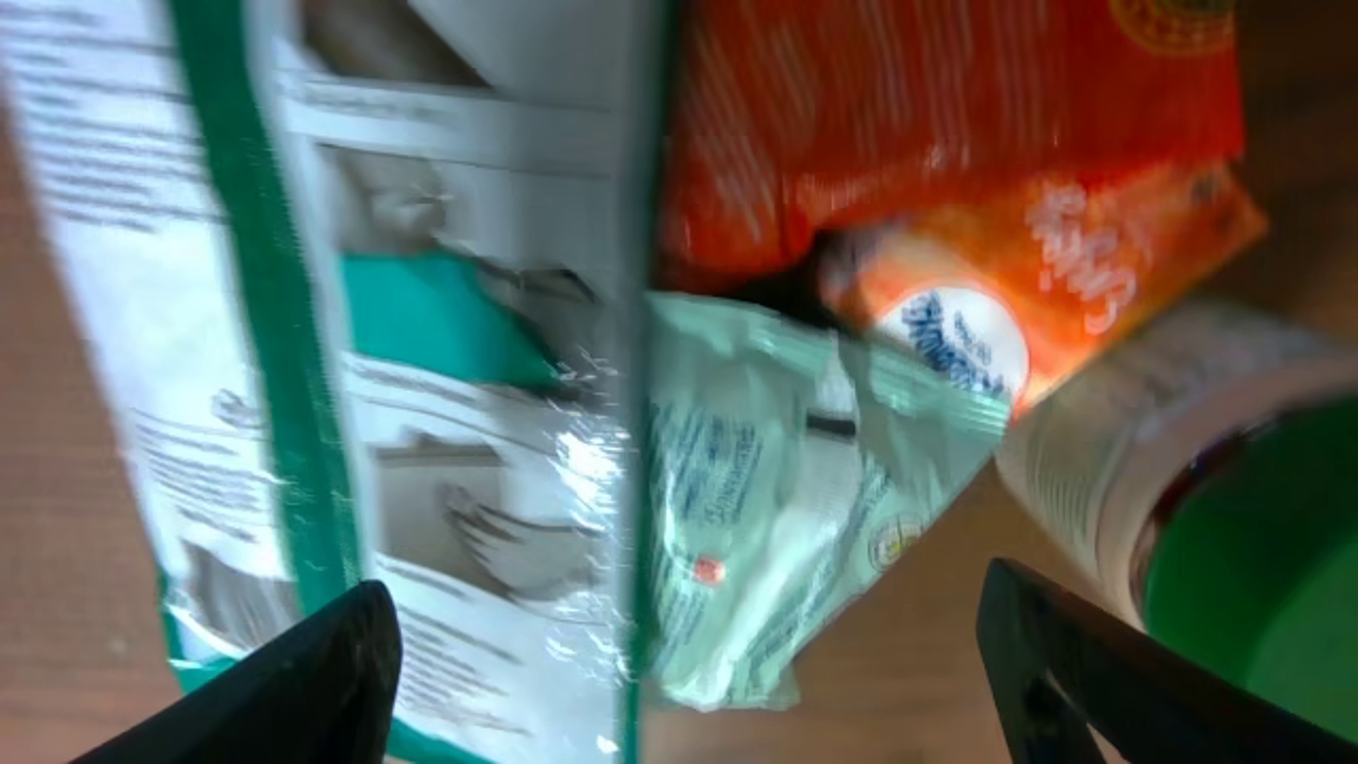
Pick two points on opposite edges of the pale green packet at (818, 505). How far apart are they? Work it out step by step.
True size ≈ 6.0 cm
Edge pixels: (654, 502), (945, 508)
Size in pixels = sqrt((945 - 654)^2 + (508 - 502)^2) = 291 px
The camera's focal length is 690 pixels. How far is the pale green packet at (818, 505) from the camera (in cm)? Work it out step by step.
Depth = focal length * true size / size in pixels = 690 * 6.0 / 291 = 14.2 cm
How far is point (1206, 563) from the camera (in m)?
0.110
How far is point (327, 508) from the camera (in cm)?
14.9
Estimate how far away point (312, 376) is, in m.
0.135
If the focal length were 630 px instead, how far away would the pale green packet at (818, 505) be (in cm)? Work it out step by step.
Depth = focal length * true size / size in pixels = 630 * 6.0 / 291 = 13.0 cm
